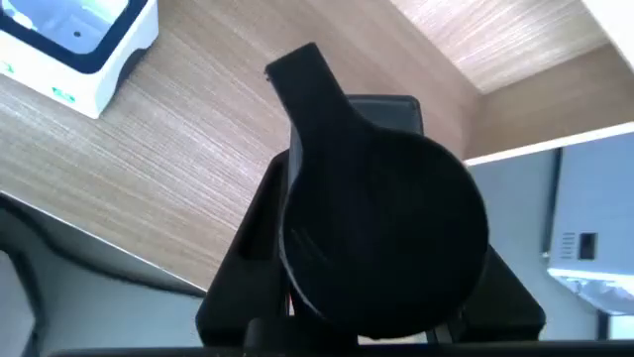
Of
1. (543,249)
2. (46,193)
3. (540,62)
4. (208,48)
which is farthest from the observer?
(543,249)

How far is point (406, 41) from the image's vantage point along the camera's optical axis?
48.1 cm

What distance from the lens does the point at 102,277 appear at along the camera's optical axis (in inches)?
34.09

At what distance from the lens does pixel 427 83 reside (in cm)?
48.3

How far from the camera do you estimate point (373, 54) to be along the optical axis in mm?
447

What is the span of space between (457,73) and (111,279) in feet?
3.20

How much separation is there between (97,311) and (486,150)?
3.282 ft

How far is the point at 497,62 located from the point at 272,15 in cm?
34.3

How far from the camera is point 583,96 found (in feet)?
1.24

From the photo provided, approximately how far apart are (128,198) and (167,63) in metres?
0.14

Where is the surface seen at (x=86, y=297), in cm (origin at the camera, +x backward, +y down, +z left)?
(-84.3, 32.2, 60.2)

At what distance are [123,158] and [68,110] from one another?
0.06m

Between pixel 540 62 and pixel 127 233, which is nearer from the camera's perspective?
pixel 127 233

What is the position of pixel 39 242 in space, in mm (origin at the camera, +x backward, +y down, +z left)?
(-816, 169, 705)

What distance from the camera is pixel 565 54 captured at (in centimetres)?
42.2

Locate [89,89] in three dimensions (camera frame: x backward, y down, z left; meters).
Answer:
(-0.239, -0.066, 0.168)

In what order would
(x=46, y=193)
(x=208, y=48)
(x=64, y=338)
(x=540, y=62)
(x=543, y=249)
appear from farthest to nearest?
1. (x=543, y=249)
2. (x=64, y=338)
3. (x=540, y=62)
4. (x=208, y=48)
5. (x=46, y=193)

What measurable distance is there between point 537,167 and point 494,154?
178.6 cm

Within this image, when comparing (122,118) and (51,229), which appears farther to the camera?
(51,229)

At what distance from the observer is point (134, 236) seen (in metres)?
0.28

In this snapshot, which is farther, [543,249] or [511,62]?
[543,249]

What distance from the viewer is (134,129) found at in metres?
0.30

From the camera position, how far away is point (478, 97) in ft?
1.74
